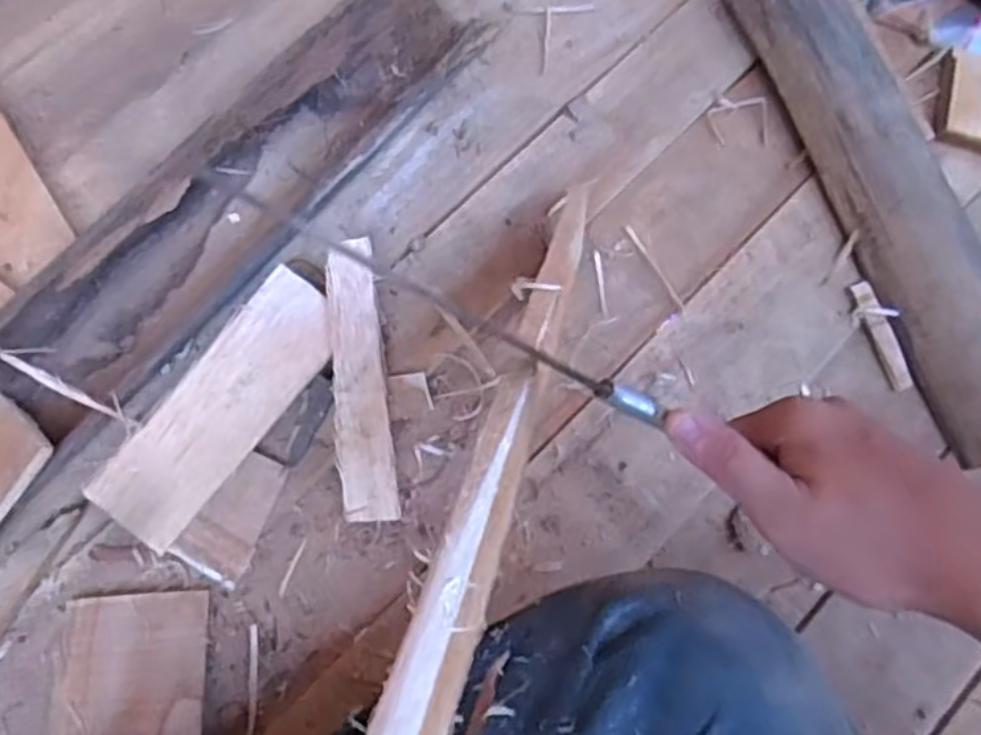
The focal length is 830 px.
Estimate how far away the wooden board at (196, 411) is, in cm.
50.7
